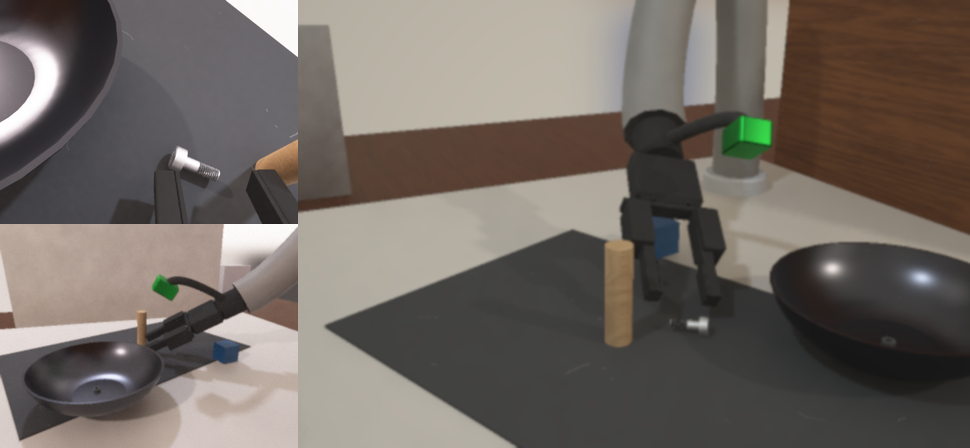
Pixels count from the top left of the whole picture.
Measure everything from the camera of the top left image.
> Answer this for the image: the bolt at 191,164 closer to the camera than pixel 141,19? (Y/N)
Y
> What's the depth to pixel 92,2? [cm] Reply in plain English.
I'd say 15.2 centimeters.
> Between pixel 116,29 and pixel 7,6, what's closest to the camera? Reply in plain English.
Pixel 116,29, I think.
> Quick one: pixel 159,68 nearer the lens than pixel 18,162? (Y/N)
N
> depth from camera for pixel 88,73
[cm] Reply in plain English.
The camera is 14.3 centimeters from pixel 88,73.
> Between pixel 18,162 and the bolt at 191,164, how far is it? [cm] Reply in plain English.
Around 9.5 centimeters, point to point.
